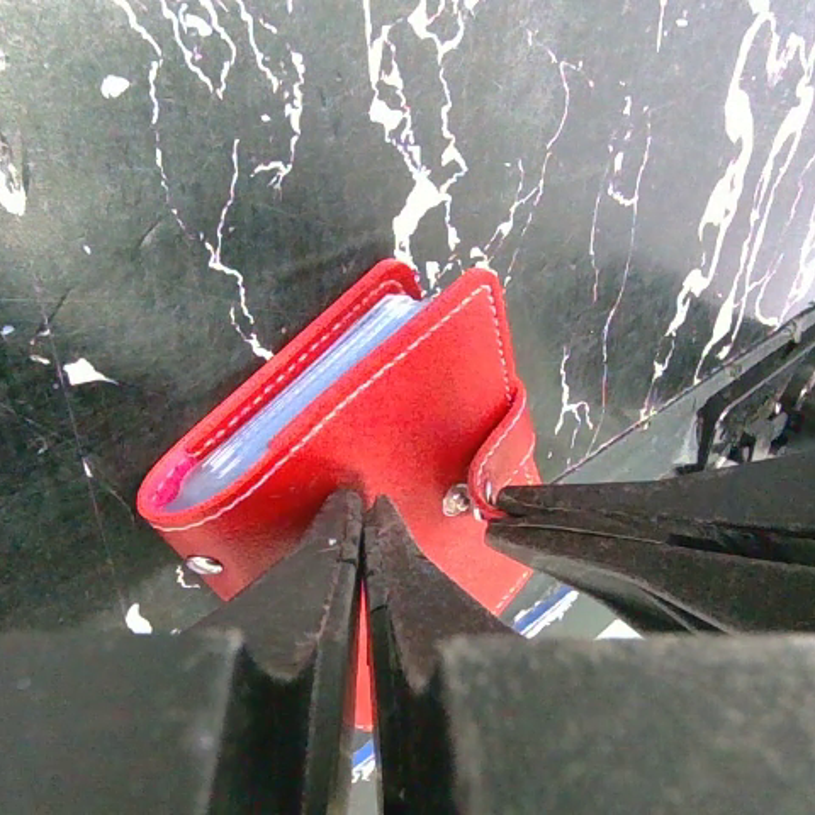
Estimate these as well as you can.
* **the red cover at <416, 428> side relative to gripper (left/right):** Right
